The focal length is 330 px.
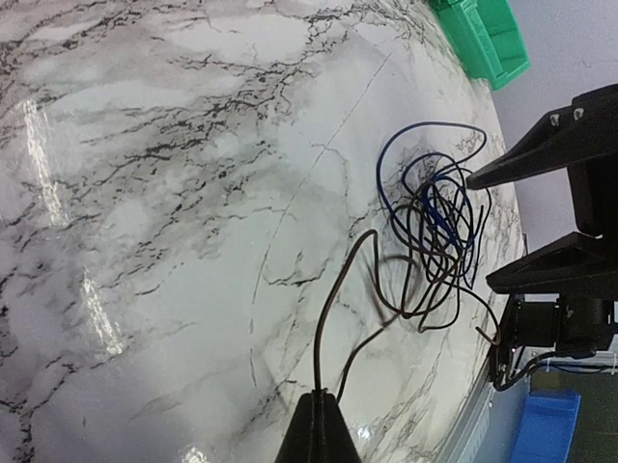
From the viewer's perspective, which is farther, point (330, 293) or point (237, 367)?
point (330, 293)

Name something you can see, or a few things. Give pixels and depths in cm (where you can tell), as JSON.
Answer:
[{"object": "thin wire", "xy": [320, 322]}, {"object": "blue box", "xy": [546, 428], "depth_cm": 43.2}, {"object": "cables", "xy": [439, 227]}, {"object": "green bin", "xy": [483, 40], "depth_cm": 28.4}]

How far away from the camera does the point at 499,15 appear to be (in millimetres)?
354

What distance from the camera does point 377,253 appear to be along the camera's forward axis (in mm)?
160

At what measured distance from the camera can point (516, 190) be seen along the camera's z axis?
495 millimetres

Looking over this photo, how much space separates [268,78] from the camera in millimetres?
119

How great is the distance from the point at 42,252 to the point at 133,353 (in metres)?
0.037

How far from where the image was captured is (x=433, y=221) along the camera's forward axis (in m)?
0.200

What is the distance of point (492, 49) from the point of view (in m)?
0.292

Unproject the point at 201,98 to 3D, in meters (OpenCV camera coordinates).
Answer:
(-0.038, -0.047, 0.098)

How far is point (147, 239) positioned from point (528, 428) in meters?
0.697

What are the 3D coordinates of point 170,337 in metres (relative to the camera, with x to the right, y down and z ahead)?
(-0.042, 0.029, 0.086)

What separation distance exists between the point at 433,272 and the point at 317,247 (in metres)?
0.107

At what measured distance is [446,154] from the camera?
0.239m

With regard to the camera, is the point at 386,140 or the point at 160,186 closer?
the point at 160,186

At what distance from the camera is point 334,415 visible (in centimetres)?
7.6

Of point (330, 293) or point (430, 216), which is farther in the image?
point (430, 216)

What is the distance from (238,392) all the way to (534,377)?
0.754 meters
